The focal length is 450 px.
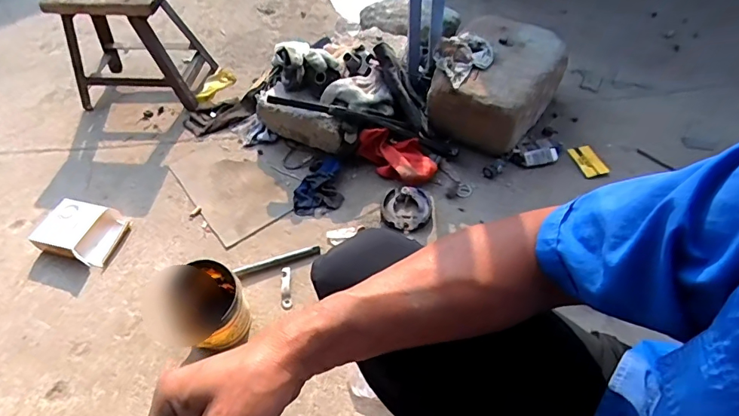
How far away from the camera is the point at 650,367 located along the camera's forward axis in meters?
0.424

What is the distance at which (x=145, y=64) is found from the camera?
1.100 m

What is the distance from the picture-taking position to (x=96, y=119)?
1032 mm

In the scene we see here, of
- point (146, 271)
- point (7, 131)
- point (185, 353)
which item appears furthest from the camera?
point (7, 131)

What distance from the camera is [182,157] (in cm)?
96.1

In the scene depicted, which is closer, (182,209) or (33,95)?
(182,209)

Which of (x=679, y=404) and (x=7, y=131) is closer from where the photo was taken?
(x=679, y=404)

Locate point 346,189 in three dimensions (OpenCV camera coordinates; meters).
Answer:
(-0.045, -0.036, 0.889)

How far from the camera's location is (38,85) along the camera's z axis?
3.549ft

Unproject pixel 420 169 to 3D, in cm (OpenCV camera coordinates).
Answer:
(9.7, -7.2, 86.0)

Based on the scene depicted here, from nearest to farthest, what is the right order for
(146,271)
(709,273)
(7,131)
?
1. (709,273)
2. (146,271)
3. (7,131)

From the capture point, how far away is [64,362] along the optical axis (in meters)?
0.724

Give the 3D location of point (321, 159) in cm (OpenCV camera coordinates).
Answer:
(-9.7, -9.9, 91.9)

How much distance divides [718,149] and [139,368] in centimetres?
108.5

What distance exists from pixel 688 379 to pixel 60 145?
114.1 centimetres

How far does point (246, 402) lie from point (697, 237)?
11.81 inches

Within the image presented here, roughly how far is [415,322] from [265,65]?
867 millimetres

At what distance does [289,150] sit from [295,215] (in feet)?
0.522

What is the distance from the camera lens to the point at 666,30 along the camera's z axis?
2.599 ft

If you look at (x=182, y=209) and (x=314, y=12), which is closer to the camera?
(x=182, y=209)

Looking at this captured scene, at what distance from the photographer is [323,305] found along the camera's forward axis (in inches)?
13.83

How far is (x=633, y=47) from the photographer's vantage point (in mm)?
807

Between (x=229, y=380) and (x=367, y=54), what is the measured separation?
0.724 meters
